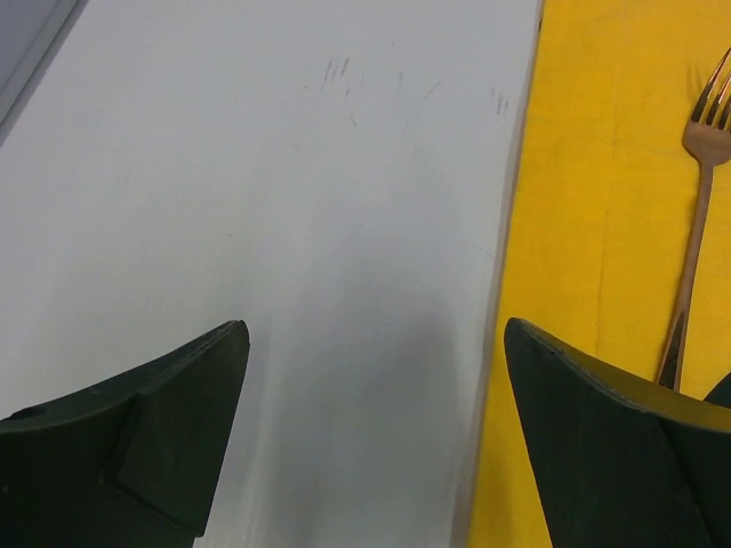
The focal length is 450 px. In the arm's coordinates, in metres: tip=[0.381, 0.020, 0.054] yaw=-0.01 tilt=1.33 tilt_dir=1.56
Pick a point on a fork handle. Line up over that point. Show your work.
Fork handle: pixel (671, 364)
Going straight down, the gripper lands at: (374, 361)
Gap right in the image ≈ 0.120 m
Gap up in the image ≈ -0.002 m
Image right, in the arm's axes = (cos(yaw), sin(yaw)) = (cos(-0.01), sin(-0.01)) = (1.000, -0.010)
Image up, in the arm's axes = (-sin(yaw), cos(yaw)) = (0.010, 1.000)
Move = gap right * image right + gap up * image up = 0.120 * (1.000, -0.010) + (-0.002) * (0.010, 1.000) = (0.120, -0.003) m
Target = tip + move = (0.381, 0.020) + (0.120, -0.003) = (0.501, 0.017) m
Length of the move = sqrt(0.120^2 + (-0.003)^2) = 0.120 m
Lined up before moving (within 0.02 m)? 0.120 >= 0.02, so no
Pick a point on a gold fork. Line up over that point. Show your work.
Gold fork: pixel (706, 137)
Going straight down, the gripper lands at: (374, 361)
Gap right in the image ≈ 0.165 m
Gap up in the image ≈ 0.111 m
Image right, in the arm's axes = (cos(yaw), sin(yaw)) = (cos(-0.01), sin(-0.01)) = (1.000, -0.010)
Image up, in the arm's axes = (-sin(yaw), cos(yaw)) = (0.010, 1.000)
Move = gap right * image right + gap up * image up = 0.165 * (1.000, -0.010) + 0.111 * (0.010, 1.000) = (0.166, 0.109) m
Target = tip + move = (0.381, 0.020) + (0.166, 0.109) = (0.547, 0.129) m
Length of the move = sqrt(0.166^2 + 0.109^2) = 0.199 m
Lined up before moving (within 0.02 m)? 0.199 >= 0.02, so no
